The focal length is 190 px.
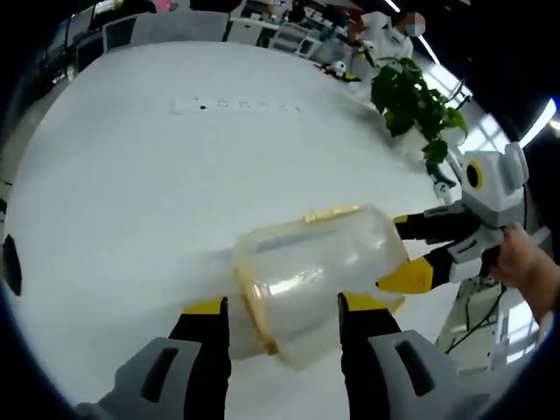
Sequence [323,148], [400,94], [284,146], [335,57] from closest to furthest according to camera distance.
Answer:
[284,146], [323,148], [400,94], [335,57]

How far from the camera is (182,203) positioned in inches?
7.20

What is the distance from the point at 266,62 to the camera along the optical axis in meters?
0.49

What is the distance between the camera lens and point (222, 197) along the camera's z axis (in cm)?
20.6

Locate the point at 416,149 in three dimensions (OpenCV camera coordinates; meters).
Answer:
(0.400, -0.185, 0.433)

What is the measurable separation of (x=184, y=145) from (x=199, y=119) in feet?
0.22

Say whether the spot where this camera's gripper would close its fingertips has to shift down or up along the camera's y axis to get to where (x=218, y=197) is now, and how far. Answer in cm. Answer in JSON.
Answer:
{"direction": "up", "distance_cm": 6.6}

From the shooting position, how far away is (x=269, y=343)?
0.314ft

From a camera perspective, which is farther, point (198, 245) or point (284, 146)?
point (284, 146)

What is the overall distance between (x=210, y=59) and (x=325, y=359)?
0.71 meters

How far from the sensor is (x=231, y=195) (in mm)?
211

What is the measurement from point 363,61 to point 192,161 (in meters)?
1.19

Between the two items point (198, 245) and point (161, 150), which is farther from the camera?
point (161, 150)

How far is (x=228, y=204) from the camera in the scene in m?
0.20

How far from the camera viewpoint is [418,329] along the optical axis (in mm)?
221

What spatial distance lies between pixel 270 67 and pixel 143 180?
53.1 cm

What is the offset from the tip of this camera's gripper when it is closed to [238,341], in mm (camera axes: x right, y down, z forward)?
(-41, 74, 16)

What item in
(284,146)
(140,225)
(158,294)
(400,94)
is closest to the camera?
(158,294)

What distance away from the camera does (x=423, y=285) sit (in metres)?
0.11

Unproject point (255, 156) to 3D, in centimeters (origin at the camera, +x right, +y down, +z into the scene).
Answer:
(-4.1, -7.7, 25.4)

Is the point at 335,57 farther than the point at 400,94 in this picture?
Yes

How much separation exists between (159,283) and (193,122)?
9.11 inches

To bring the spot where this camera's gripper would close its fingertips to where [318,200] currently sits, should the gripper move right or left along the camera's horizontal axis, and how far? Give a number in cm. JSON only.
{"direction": "right", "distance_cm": 5.2}

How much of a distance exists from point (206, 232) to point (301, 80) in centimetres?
55.9

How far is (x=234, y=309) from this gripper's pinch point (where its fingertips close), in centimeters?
7.0

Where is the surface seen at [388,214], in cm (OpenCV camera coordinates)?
(19.9, 0.8, 31.7)

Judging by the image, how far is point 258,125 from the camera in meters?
0.29
